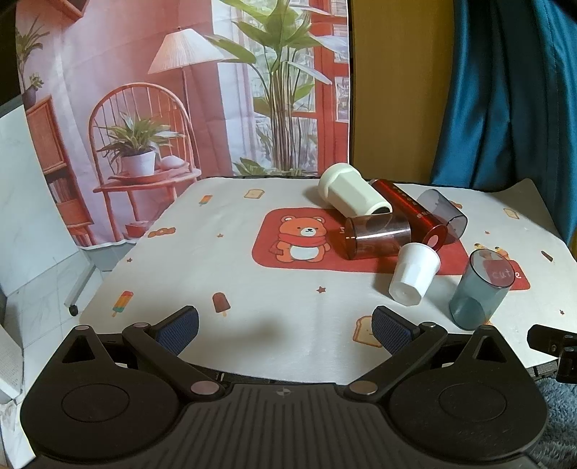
Operator: I'd like the distance from the camera to the spot at column 217, row 31. [m] Just the number.
Robot: 0.565
Operator: For this image, determine the depth of the spot at column 478, row 122. [m] Just the number.
Robot: 0.462
Operator: the camera and the spot at column 440, row 396 less than 0.1 metres apart?
Robot: yes
Operator: Give an estimate of the distance between the spot at column 108, row 109 and the spot at column 119, row 245. [m] Just the number.
Robot: 0.589
Operator: How far away does the spot at column 108, row 109 sit from the point where this was shot? [m] Just the number.
Robot: 0.668
Operator: Give me the direct distance from the spot at column 478, row 122 to the spot at column 440, row 396. [m] Just the number.
Robot: 0.668
Operator: what depth is the spot at column 119, row 112 at
[m] Just the number.
Robot: 0.682
Operator: How far would I have to move to get from the spot at column 119, row 112 to the spot at column 106, row 109 in a straight line? [m] Just the number.
Robot: 0.051
